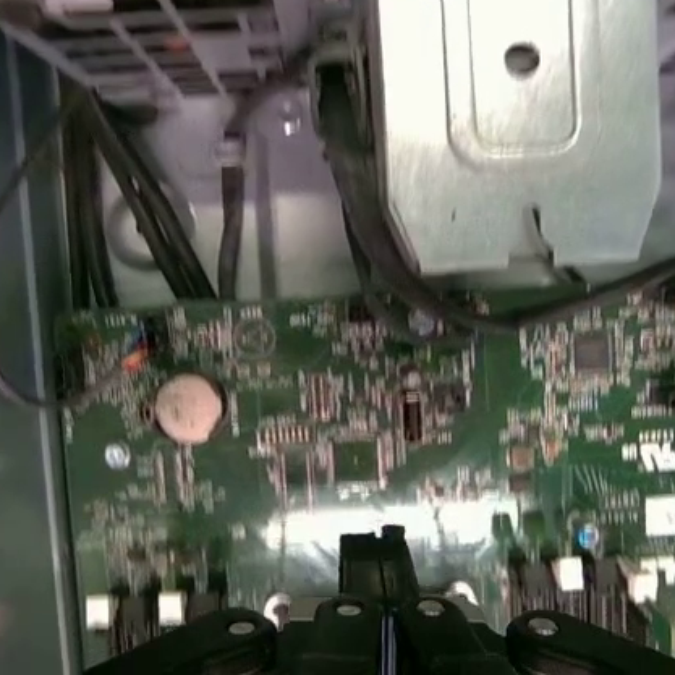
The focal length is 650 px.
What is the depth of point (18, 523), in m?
0.17
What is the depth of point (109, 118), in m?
0.19
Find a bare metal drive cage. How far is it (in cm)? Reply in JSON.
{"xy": [520, 94], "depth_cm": 11.0}
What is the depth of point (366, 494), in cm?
19.7
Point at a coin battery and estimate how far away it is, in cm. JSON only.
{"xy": [185, 408], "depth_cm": 18.9}
